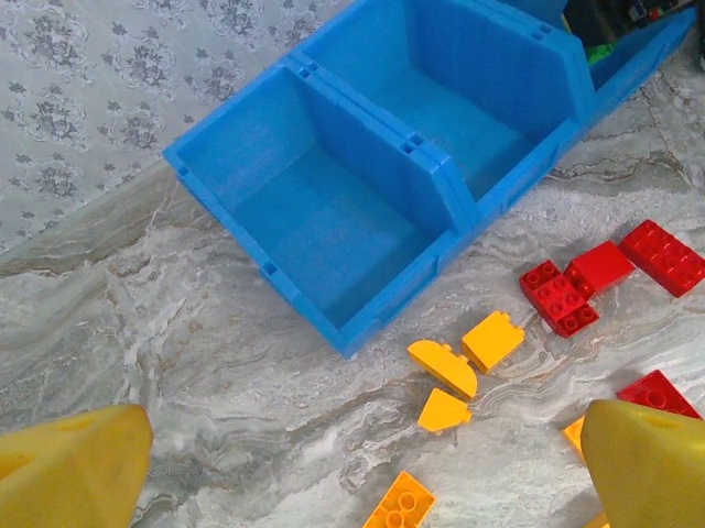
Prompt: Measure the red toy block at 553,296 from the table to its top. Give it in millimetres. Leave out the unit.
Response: 24

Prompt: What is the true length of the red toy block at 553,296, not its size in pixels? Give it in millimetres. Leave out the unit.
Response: 60

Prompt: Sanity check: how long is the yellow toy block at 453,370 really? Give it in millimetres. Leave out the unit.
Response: 58

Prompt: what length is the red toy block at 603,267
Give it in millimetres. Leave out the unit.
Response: 47

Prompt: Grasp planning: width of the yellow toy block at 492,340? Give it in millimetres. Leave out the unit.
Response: 44

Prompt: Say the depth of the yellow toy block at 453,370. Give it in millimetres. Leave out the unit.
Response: 343

